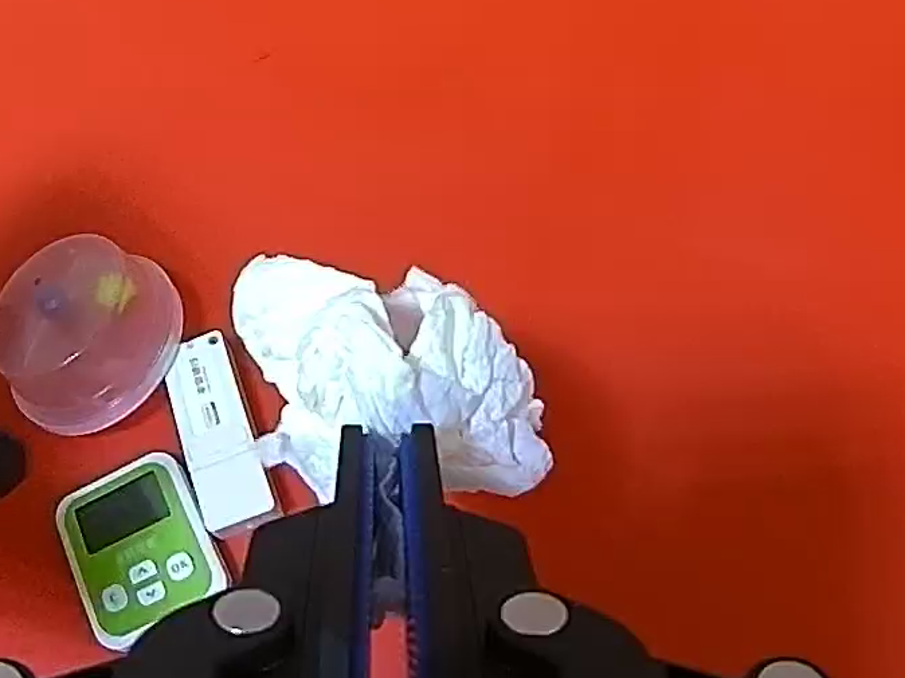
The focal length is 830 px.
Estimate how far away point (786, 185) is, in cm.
23.5
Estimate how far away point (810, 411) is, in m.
0.194
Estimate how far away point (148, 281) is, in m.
0.235
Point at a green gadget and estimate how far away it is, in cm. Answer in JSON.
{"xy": [143, 556], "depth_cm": 19.6}
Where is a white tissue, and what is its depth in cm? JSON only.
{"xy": [351, 356], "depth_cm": 12.9}
